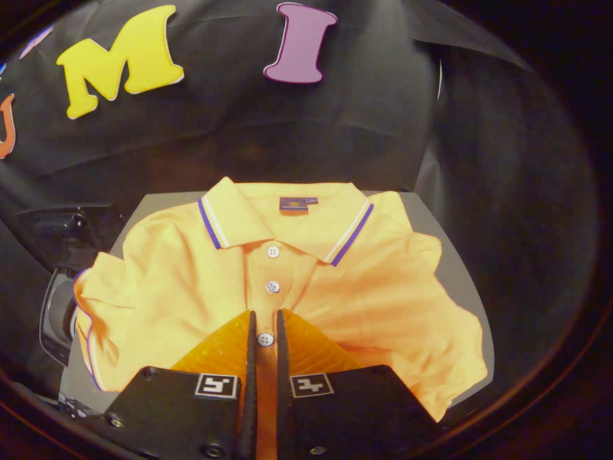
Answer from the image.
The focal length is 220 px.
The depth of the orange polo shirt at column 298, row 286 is 143 millimeters.
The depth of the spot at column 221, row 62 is 319 millimeters.
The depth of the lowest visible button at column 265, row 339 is 109 millimeters.
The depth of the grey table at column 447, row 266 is 189 millimeters.
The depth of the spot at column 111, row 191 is 495 millimeters.
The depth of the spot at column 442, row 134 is 457 millimeters.
